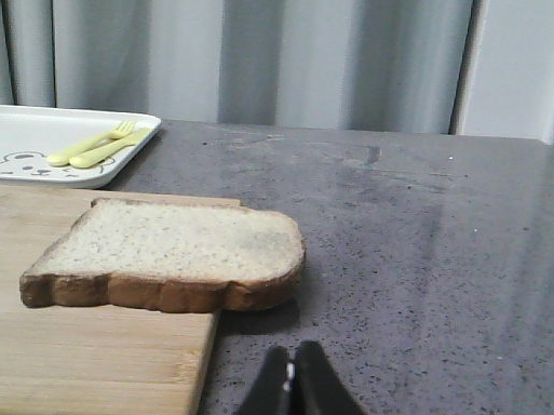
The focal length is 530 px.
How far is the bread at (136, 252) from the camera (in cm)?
28.5
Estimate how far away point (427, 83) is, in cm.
73.4
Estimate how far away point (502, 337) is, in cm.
29.4
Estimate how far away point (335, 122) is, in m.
0.762
